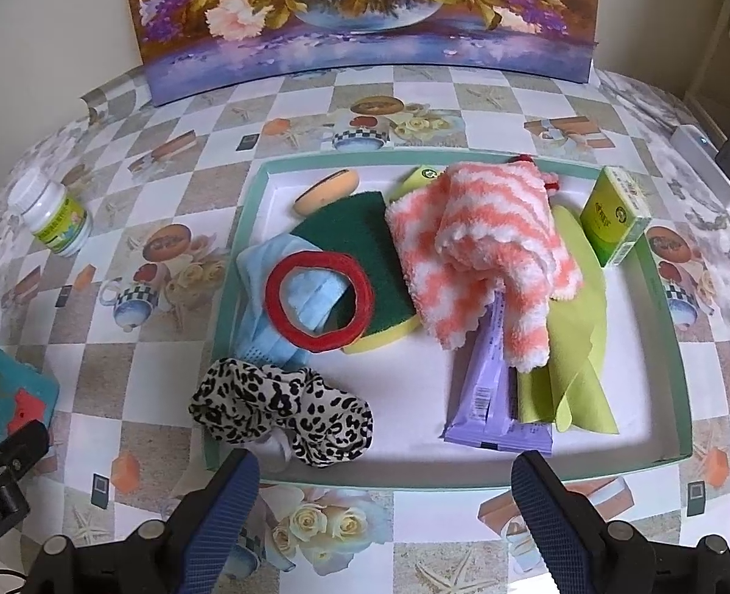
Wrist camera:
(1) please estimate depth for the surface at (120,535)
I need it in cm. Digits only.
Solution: 18.4
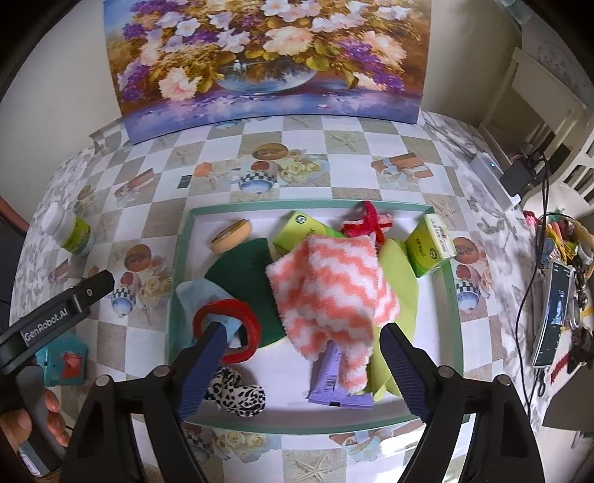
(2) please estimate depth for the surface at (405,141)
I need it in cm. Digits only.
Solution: 32.2
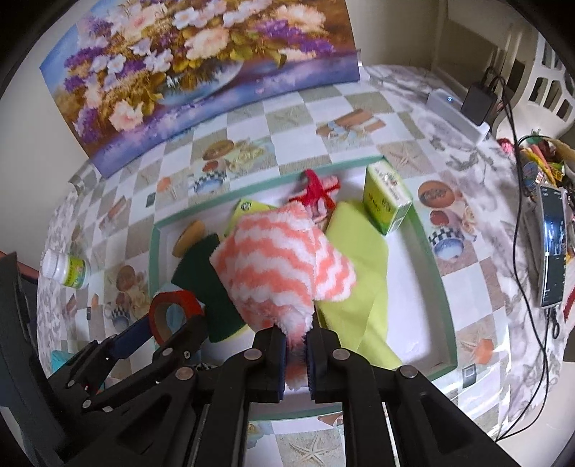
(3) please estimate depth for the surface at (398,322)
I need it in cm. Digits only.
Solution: 18.8
